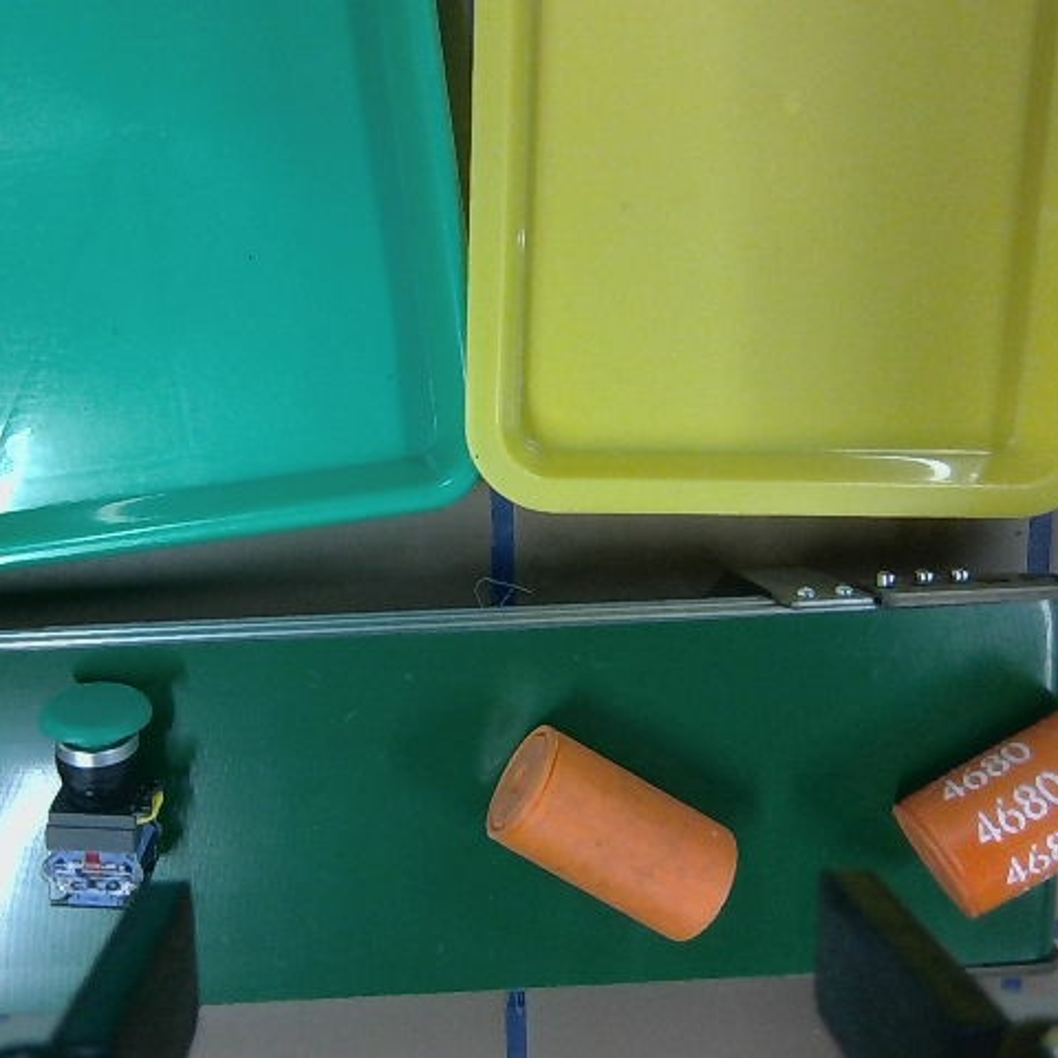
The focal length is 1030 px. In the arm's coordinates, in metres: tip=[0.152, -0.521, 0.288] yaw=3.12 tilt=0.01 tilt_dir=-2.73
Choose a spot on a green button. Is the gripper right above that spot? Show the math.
Green button: at (93, 715)
Where the gripper would land: (449, 620)
Gap right in the image ~ -0.130 m
Gap up in the image ~ -0.028 m
Image right, in the arm's axes = (cos(yaw), sin(yaw)) = (cos(3.12), sin(3.12)) = (-1.000, 0.022)
Image up, in the arm's axes = (-sin(yaw), cos(yaw)) = (-0.022, -1.000)
Move = gap right * image right + gap up * image up = -0.130 * (-1.000, 0.022) + (-0.028) * (-0.022, -1.000) = (0.131, 0.025) m
Target = tip + move = (0.152, -0.521) + (0.131, 0.025) = (0.283, -0.496) m
Length of the move = sqrt(0.131**2 + 0.025**2) = 0.133 m
Lined up (within 0.02 m)? 0.133 >= 0.02, so no
